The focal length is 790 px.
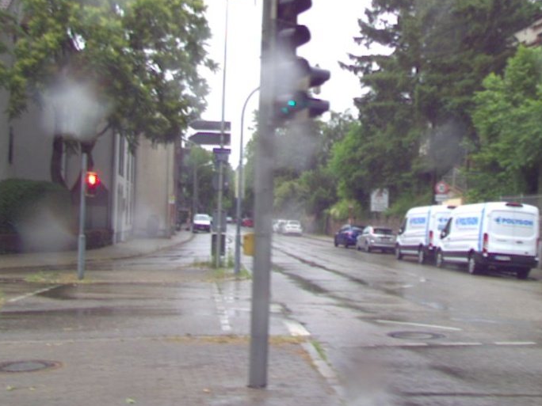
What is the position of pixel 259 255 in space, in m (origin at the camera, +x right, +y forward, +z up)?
(-0.10, 6.81, -0.44)

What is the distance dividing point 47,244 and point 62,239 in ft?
3.90

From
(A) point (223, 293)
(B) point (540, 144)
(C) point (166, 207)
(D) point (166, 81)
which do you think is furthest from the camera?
(C) point (166, 207)

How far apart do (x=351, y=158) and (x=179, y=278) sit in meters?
36.7

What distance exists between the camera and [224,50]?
27263 mm

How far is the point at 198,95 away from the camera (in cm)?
3682

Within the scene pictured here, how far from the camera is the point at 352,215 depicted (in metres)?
67.0

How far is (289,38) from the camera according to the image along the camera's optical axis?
6695 mm

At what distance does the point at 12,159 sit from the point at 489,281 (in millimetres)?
22333

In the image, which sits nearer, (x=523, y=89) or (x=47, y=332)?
(x=47, y=332)

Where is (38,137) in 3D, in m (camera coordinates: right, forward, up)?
(-10.90, 37.33, 3.01)

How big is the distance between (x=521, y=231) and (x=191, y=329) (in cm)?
1768

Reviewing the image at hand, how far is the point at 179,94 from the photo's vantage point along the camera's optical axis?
121 feet

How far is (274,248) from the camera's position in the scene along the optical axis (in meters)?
6.89

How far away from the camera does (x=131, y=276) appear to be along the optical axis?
25176 millimetres

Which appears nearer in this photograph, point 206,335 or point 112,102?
point 206,335

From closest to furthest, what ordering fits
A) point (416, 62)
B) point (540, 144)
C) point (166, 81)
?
1. point (540, 144)
2. point (166, 81)
3. point (416, 62)

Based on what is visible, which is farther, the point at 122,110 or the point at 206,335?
the point at 122,110

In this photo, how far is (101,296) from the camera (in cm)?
1744

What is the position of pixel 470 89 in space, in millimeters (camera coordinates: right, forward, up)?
(10751, 42562, 5925)

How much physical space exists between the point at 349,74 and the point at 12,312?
4609 cm

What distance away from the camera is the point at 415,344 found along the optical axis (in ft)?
32.8

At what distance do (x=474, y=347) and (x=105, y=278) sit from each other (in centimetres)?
1580
